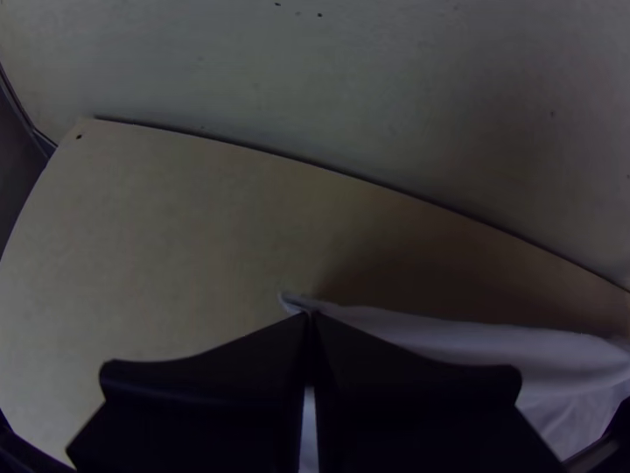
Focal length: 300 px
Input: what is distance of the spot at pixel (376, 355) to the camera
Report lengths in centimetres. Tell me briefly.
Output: The camera sees the spot at pixel (376, 355) at a depth of 6.1 cm.
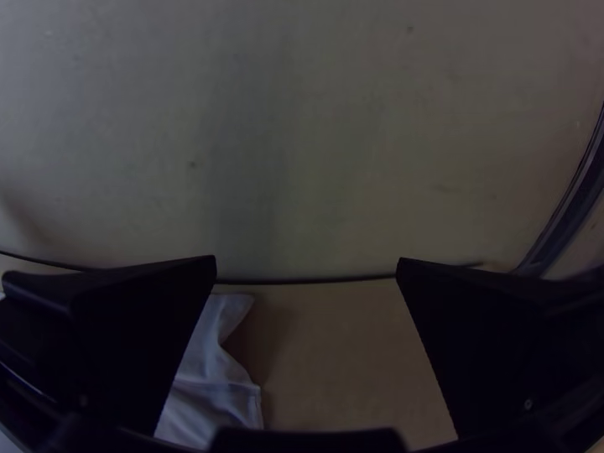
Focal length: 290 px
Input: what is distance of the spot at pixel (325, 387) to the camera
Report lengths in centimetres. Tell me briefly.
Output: The camera sees the spot at pixel (325, 387) at a depth of 29.0 cm.
